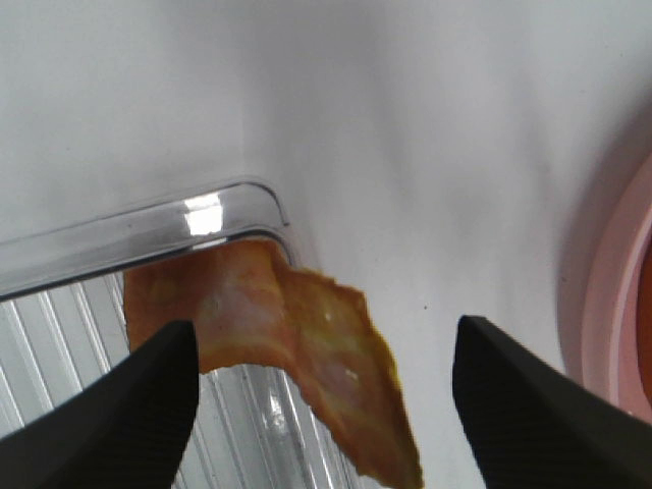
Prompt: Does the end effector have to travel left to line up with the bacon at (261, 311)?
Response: Yes.

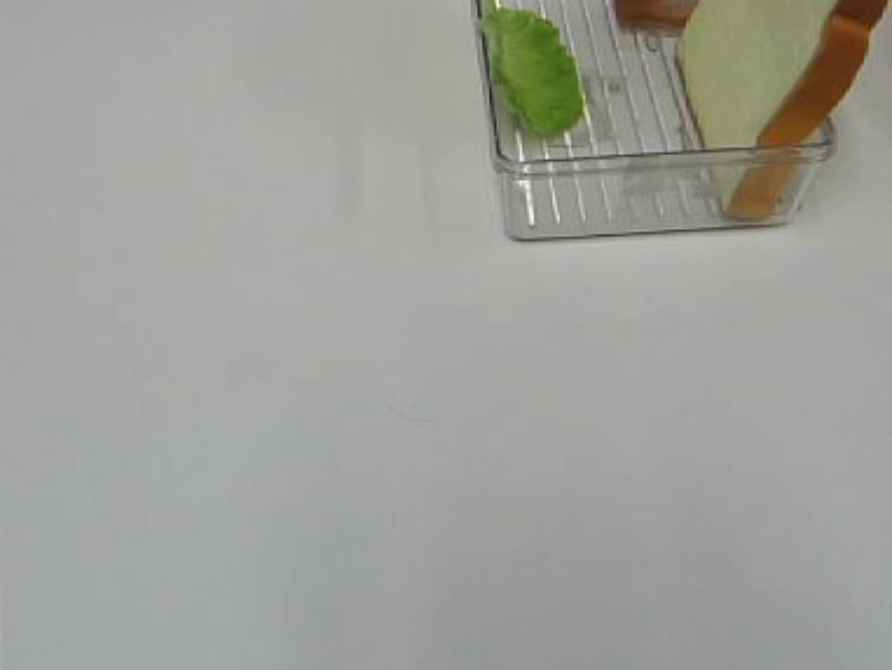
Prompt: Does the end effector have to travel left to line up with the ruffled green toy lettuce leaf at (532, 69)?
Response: No.

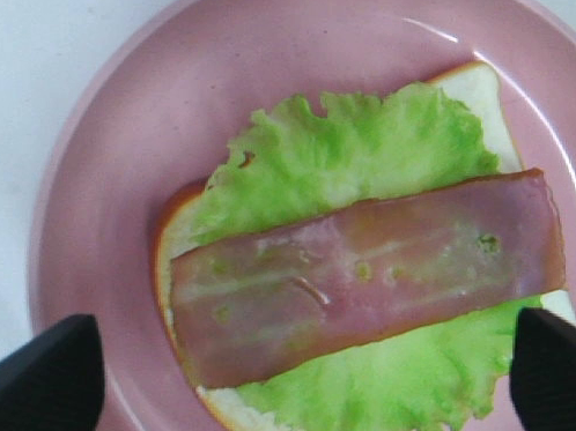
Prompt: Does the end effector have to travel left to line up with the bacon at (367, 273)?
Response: No.

